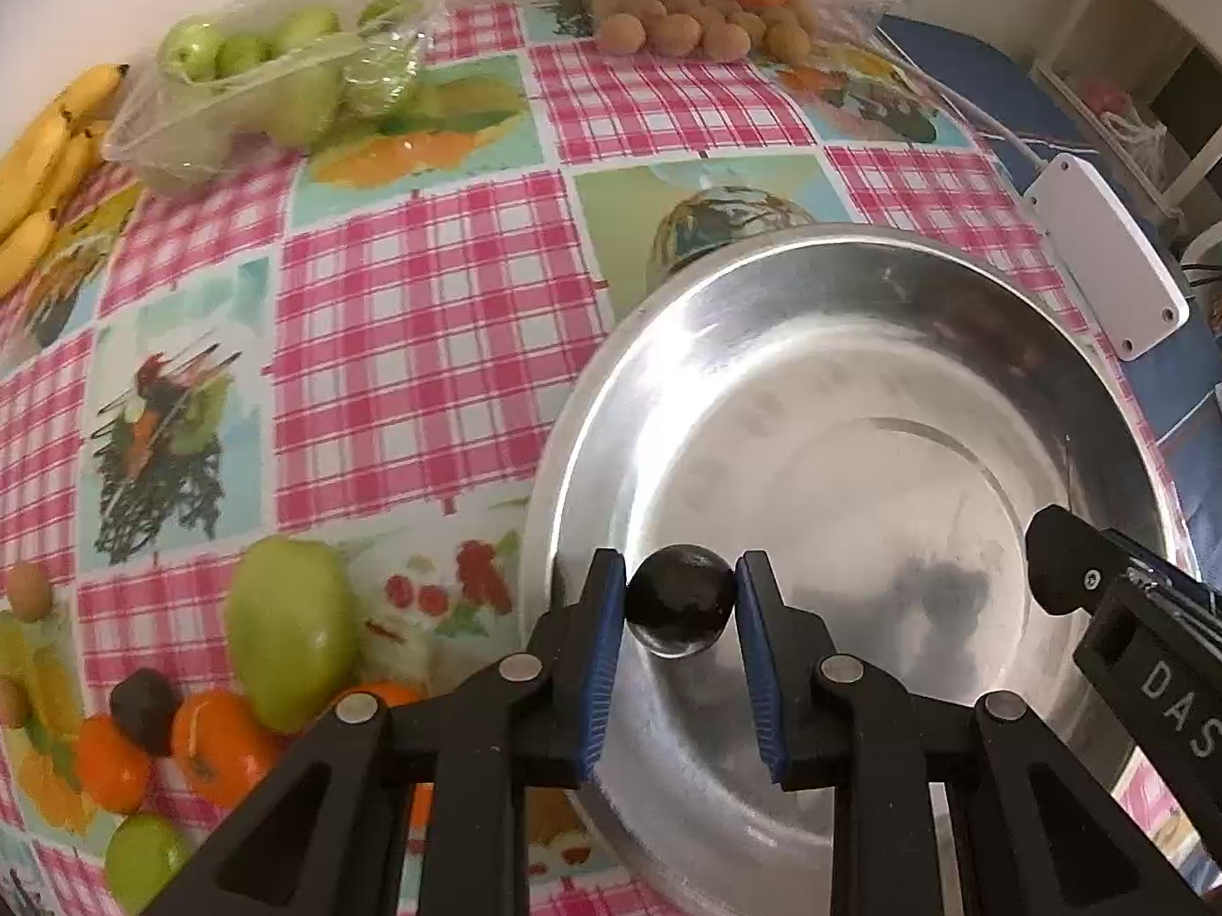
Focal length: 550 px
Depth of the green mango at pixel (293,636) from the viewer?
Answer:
Approximately 10.1 cm.
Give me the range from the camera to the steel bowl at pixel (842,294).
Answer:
18.1 cm or so.
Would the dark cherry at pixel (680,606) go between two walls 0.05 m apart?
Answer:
yes
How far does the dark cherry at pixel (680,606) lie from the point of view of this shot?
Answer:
Its depth is about 11.6 cm.
